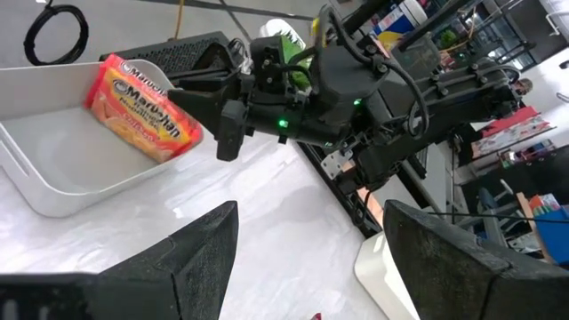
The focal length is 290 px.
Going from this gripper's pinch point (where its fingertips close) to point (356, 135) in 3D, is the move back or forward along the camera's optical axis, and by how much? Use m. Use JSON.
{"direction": "forward", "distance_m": 0.248}

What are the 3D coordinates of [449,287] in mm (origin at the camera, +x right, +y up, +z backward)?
(39, -30, -69)

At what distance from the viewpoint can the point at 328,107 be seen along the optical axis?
290 mm

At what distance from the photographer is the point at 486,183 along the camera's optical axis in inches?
172.75

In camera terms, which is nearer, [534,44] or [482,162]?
[534,44]

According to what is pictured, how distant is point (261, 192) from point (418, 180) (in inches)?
27.35

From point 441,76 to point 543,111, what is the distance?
580.5 centimetres

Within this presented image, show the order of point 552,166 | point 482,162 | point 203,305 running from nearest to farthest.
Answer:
1. point 203,305
2. point 552,166
3. point 482,162

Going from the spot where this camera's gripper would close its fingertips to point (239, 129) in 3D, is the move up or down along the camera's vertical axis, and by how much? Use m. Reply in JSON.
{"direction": "up", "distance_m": 0.051}

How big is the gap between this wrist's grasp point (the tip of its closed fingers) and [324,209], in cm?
55.6

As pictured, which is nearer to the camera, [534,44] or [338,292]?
[338,292]

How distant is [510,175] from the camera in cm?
422.7

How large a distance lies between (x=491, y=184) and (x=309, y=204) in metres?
4.782

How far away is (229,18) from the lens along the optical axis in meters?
2.497

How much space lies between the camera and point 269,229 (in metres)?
0.509

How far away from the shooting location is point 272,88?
1.027 ft

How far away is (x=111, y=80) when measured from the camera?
0.343 m

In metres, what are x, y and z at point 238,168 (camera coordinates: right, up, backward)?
(-0.088, -0.011, -0.529)

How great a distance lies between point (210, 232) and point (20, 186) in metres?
0.323

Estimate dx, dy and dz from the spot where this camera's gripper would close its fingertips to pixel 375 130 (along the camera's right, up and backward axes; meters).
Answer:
(0.092, 0.056, -0.221)

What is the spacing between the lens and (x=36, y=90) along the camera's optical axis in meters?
0.303

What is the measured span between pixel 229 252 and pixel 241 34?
270.3 centimetres

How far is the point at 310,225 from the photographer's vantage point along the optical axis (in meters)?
0.594

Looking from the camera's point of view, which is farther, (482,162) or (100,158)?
(482,162)

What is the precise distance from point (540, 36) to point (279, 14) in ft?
12.857

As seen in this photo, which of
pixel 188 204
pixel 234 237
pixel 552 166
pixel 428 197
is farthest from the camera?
pixel 552 166

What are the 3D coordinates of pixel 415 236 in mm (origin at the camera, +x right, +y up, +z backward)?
(37, -21, -83)
